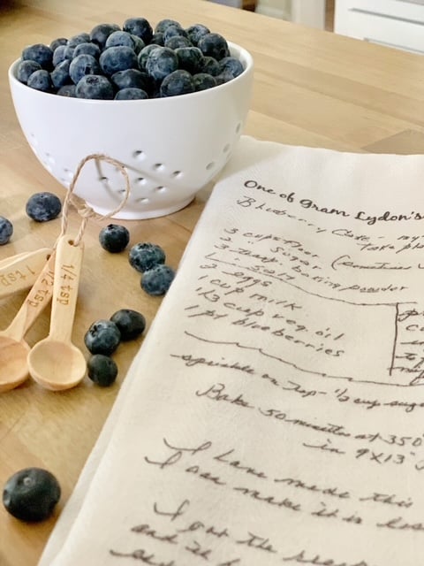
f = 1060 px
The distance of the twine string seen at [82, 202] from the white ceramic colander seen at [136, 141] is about 73 mm.
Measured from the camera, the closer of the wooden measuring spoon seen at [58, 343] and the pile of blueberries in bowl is the wooden measuring spoon.
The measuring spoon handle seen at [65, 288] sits 486 mm from the camera.
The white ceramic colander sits 527 mm from the camera.
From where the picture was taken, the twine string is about 586 mm away.
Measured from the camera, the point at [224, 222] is 541 mm away.
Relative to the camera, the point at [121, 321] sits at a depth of 475 mm.
